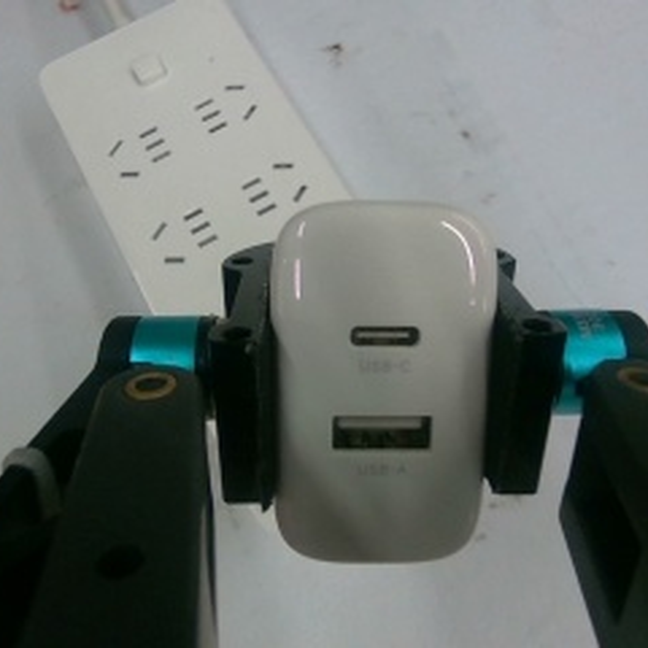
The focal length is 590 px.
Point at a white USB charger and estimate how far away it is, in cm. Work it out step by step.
Pixel: (384, 376)
Edges: (383, 203), (383, 562)
Apparent size = 562 - 203 = 359 px
Actual size ~ 5.9 cm
Distance = focal length * actual size / apparent size = 590 * 5.9 / 359 = 9.7 cm
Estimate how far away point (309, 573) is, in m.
0.214
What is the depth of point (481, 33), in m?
0.277
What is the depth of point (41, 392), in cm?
23.8
